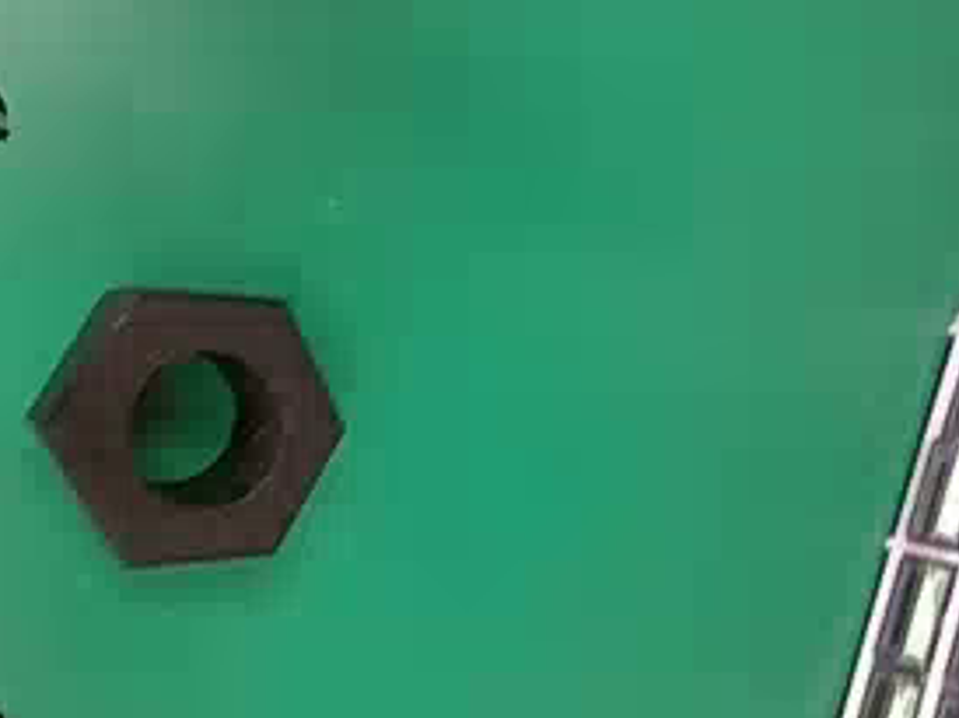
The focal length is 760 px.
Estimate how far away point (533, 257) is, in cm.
35.7
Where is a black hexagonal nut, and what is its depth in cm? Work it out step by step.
Position in the image: (218, 516)
Edges: (36, 429), (341, 429)
Span in pixels = 341 - 36 = 305 px
True span ≈ 9.7 cm
Depth = focal length * true span / span in pixels = 760 * 9.7 / 305 = 24.2 cm
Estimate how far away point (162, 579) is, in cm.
28.9
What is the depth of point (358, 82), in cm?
30.6
